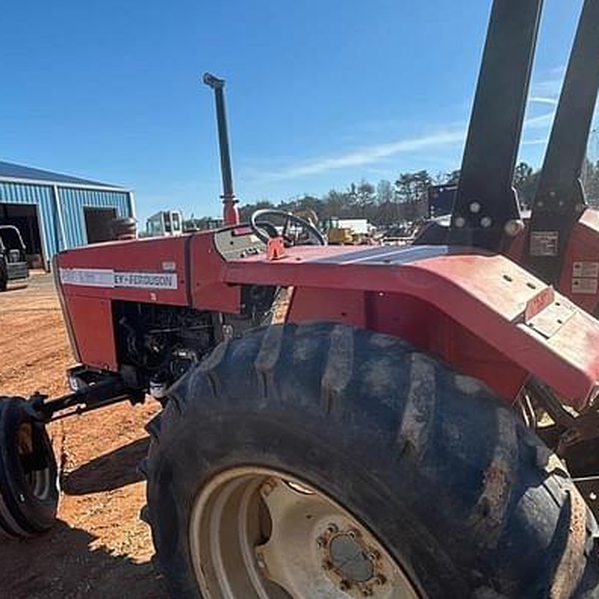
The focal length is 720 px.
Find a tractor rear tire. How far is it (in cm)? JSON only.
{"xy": [436, 540], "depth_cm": 147.5}
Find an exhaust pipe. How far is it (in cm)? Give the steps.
Pixel: (224, 148)
Opposite edges: (215, 76), (232, 226)
Size in the image = sqrt((232 - 215)^2 + (226 - 76)^2) = 151 px
Real size: about 78.6 cm
Depth = focal length * real size / size in the image = 720 * 78.6 / 151 = 374.8 cm
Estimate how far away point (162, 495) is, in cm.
201.6
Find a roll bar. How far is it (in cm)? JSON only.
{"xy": [518, 26], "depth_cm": 185.1}
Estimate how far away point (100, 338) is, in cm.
359.3
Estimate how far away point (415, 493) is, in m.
1.486
